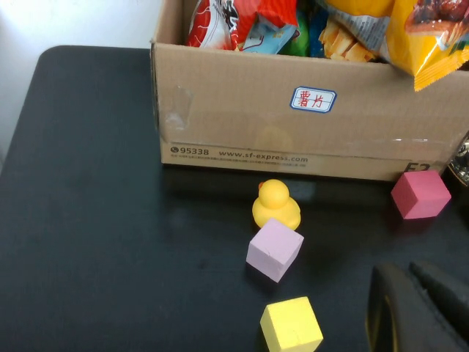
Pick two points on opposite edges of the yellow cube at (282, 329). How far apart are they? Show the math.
Real span ≈ 4.7 cm
Edge pixels: (263, 334), (316, 322)
Span in pixels = √((316 − 263)² + (334 − 322)²) = 54 px
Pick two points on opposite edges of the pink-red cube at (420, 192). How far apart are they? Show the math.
Real span ≈ 4.9 cm
Edge pixels: (419, 171), (422, 217)
Span in pixels = √((422 − 419)² + (217 − 171)²) = 46 px
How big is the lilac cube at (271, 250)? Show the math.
Real span ≈ 5.0 cm
Edge pixels: (258, 270), (288, 227)
Span in pixels = √((288 − 258)² + (270 − 227)²) = 52 px
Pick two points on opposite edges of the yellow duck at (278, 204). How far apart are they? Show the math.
Real span ≈ 4.5 cm
Edge pixels: (254, 202), (298, 206)
Span in pixels = √((298 − 254)² + (206 − 202)²) = 44 px
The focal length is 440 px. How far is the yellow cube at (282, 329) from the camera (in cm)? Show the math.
Distance from the camera = focal length × real span / span in pixels = 440 × 4.7 / 54 = 38.3 cm
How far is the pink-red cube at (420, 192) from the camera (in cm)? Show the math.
Distance from the camera = focal length × real span / span in pixels = 440 × 4.9 / 46 = 46.9 cm
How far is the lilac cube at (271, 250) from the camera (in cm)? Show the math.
Distance from the camera = focal length × real span / span in pixels = 440 × 5.0 / 52 = 42.3 cm
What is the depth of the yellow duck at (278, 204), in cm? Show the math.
Distance from the camera = focal length × real span / span in pixels = 440 × 4.5 / 44 = 45.0 cm
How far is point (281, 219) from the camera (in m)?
0.437
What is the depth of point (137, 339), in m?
0.372
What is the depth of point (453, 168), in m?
0.520
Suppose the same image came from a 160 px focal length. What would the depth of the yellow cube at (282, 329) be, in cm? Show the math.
Distance from the camera = focal length × real span / span in pixels = 160 × 4.7 / 54 = 13.9 cm
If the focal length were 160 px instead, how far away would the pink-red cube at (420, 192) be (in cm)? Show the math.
Distance from the camera = focal length × real span / span in pixels = 160 × 4.9 / 46 = 17.0 cm
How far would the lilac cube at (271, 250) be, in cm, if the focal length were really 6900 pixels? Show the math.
Distance from the camera = focal length × real span / span in pixels = 6900 × 5.0 / 52 = 663.5 cm
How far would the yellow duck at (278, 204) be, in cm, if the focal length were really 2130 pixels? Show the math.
Distance from the camera = focal length × real span / span in pixels = 2130 × 4.5 / 44 = 217.8 cm
